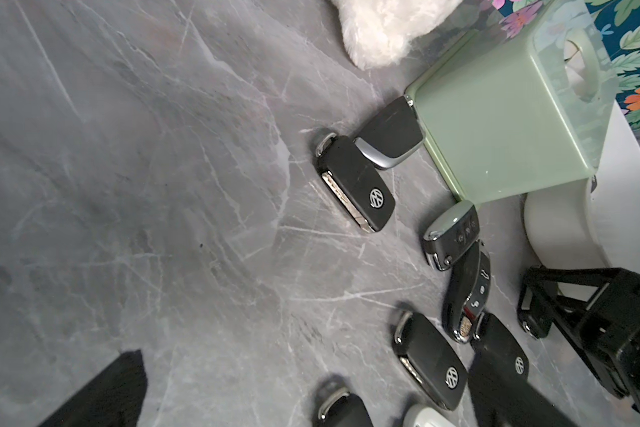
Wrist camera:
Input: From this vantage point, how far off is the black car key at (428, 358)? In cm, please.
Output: 22.4 cm
